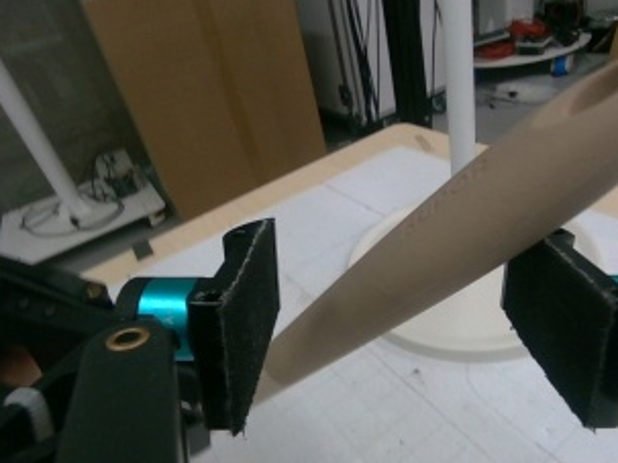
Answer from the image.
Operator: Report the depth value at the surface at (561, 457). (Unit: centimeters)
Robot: The camera is separated from the surface at (561, 457) by 23.1 centimetres.
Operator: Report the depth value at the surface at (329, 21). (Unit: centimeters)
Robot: The camera is separated from the surface at (329, 21) by 216.5 centimetres.
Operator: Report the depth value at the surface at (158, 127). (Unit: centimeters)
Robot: The camera is separated from the surface at (158, 127) by 166.0 centimetres.
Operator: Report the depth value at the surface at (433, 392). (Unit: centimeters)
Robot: The camera is separated from the surface at (433, 392) by 28.5 centimetres.
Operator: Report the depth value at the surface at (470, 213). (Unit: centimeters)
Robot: The camera is separated from the surface at (470, 213) by 7.7 centimetres.
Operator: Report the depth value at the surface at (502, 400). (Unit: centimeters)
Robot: The camera is separated from the surface at (502, 400) by 26.7 centimetres.
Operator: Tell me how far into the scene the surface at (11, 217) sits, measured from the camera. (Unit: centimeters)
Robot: From where the picture was taken, the surface at (11, 217) is about 220.6 centimetres away.
